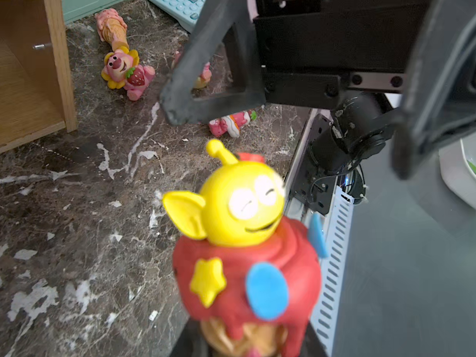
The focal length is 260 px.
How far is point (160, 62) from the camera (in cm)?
41.5
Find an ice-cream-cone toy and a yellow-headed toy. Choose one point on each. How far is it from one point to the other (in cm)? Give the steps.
Ice-cream-cone toy: at (246, 266), depth ≈ 5.9 cm
Yellow-headed toy: at (233, 213), depth ≈ 6.1 cm
Gap across the image ≈ 1.2 cm
Depth gap = 6.1 − 5.9 = 0.2 cm
Distance = √(gap across the image² + depth gap²) = √(1.2² + 0.2²) = 1.2 cm
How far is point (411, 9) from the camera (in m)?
0.11
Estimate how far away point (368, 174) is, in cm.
51.6
